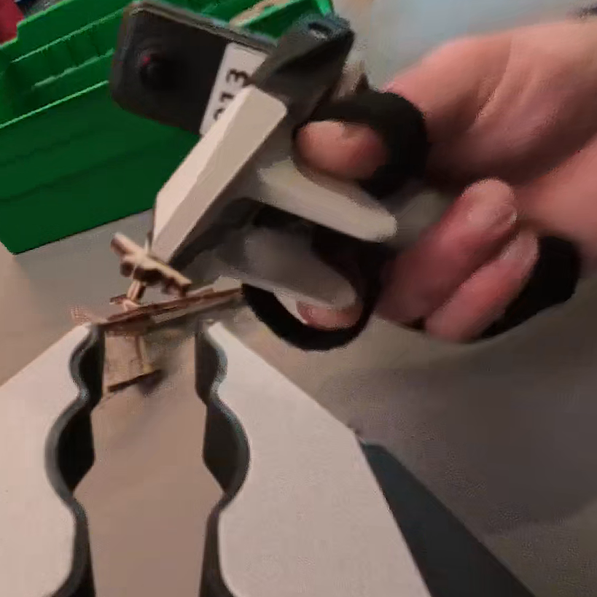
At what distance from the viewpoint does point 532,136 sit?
22.2 cm

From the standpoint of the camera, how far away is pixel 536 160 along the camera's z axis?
8.98 inches

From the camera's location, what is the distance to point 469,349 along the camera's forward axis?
29.4 cm

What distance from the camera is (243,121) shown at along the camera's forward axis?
17.1cm

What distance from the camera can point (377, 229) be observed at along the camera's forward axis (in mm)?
180

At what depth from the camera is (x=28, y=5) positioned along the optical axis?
3.604 m

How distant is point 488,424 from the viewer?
10.49 inches

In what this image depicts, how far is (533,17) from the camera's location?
0.487 meters

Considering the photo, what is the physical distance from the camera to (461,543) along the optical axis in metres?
0.081
